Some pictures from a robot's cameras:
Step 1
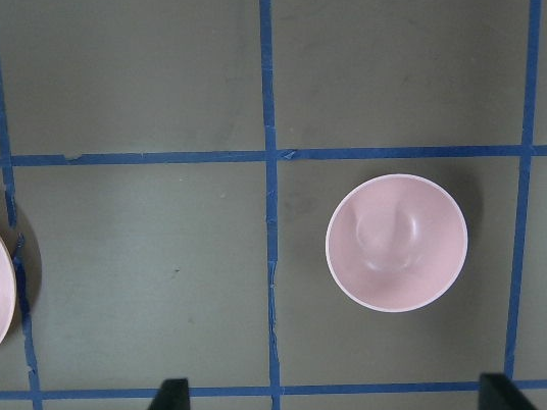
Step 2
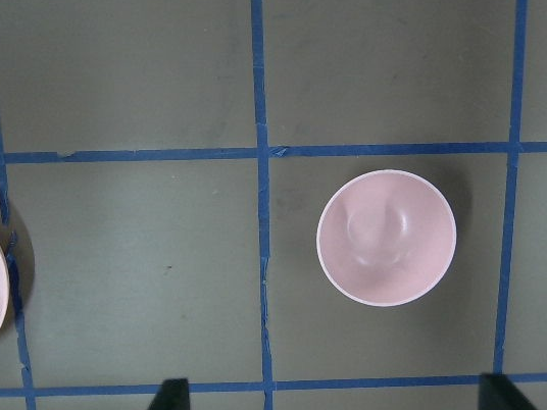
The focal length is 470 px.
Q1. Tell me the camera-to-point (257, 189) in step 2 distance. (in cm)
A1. approx. 44.7 centimetres

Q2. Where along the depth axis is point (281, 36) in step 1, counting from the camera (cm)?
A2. approx. 41.8 centimetres

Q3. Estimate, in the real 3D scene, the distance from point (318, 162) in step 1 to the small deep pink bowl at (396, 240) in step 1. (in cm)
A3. approx. 10.3 centimetres

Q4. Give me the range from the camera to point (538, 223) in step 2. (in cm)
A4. approx. 44.6 centimetres

